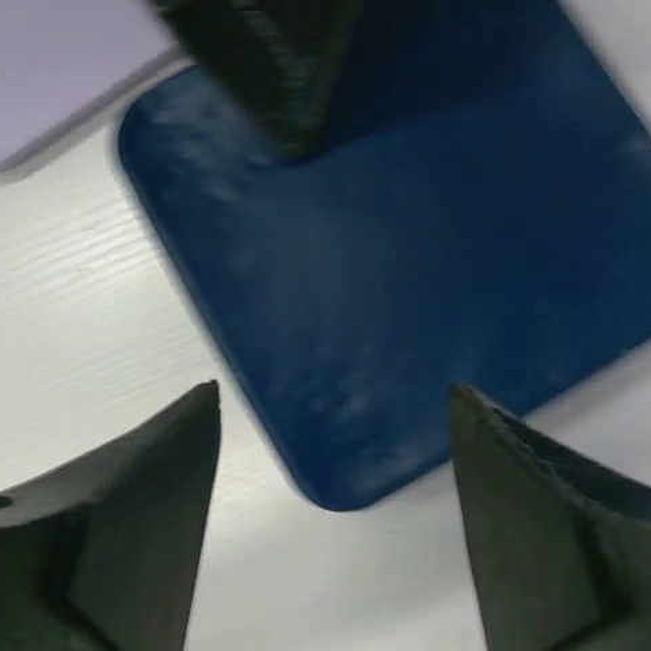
the lilac tray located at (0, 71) left-right offset from the jaws: left: 0.172m
forward gap from the gripper tips along the approach axis to the lilac tray: 0.209m
